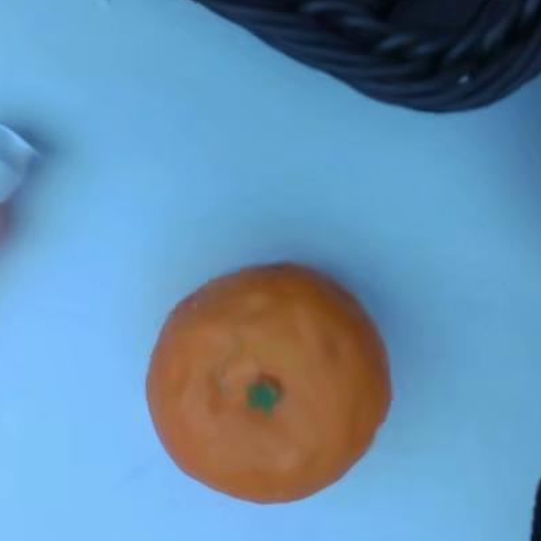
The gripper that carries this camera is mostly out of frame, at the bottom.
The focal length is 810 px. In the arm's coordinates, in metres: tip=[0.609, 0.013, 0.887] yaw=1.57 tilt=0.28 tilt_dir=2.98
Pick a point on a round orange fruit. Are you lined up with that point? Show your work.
Round orange fruit: at (267, 382)
Spot straight below the gripper: (194, 387)
Error right in the picture ≈ 0.020 m
Error up in the picture ≈ 0.002 m
Picture right, in the arm's axes = (cos(yaw), sin(yaw)) = (cos(1.57), sin(1.57)) = (0.001, 1.000)
Picture up, in the arm's axes = (-sin(yaw), cos(yaw)) = (-1.000, 0.001)
Move = error right × picture right + error up × picture up = 0.020 × (0.001, 1.000) + 0.002 × (-1.000, 0.001) = (-0.002, 0.020) m
New position = tip + move = (0.609, 0.013) + (-0.002, 0.020) = (0.607, 0.033) m
Distance to move = √((-0.002)² + 0.020²) = 0.02010 m
Lined up (within 0.02 m)? 0.02010 ≥ 0.02, so no
